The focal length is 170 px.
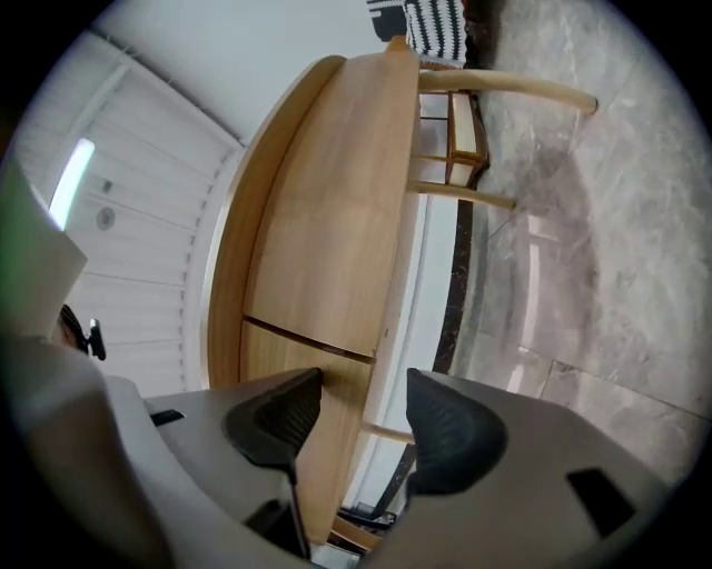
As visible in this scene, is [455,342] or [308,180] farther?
[455,342]

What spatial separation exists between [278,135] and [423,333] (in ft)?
3.441

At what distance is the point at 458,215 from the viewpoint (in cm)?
95.1

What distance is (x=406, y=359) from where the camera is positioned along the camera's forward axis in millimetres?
964

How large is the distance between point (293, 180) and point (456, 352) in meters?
1.039

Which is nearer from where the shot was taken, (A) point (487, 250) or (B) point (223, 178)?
(A) point (487, 250)

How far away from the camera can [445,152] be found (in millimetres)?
990

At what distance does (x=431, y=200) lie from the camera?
1.017 metres

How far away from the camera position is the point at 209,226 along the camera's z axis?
1.763 metres

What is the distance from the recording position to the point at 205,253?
5.807 ft

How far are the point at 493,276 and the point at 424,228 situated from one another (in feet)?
1.774

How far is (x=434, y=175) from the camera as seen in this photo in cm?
99.5

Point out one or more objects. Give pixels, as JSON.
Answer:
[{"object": "drawer", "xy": [317, 245]}]

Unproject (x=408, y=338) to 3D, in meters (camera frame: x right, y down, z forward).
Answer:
(0.305, 0.324, 0.972)

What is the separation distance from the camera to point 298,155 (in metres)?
0.125

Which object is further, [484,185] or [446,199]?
[446,199]

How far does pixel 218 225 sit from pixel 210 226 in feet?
8.585

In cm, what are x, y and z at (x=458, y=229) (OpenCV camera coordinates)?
(63.1, -34.8, 94.0)
